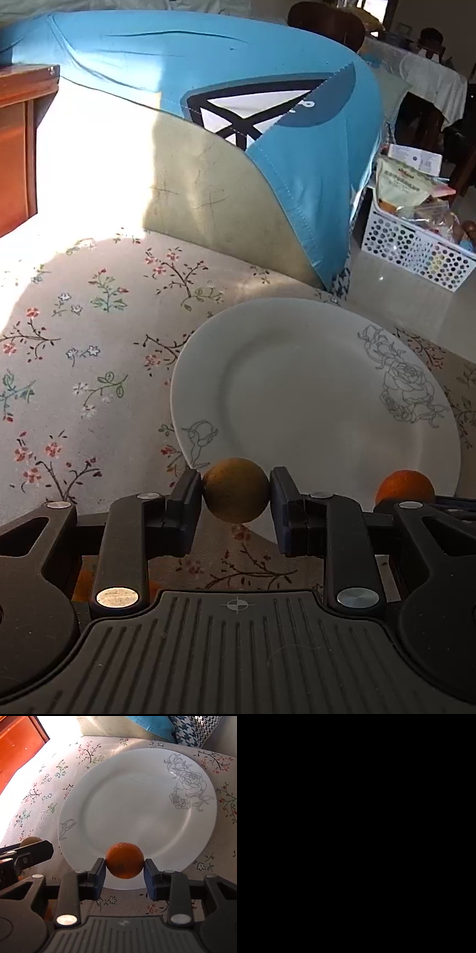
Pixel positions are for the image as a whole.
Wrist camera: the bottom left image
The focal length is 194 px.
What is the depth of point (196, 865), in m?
0.19
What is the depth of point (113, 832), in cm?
23.5
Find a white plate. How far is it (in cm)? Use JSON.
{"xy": [136, 809], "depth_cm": 24.2}
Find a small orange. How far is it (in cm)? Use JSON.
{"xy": [124, 860], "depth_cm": 13.9}
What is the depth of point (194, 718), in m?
0.42
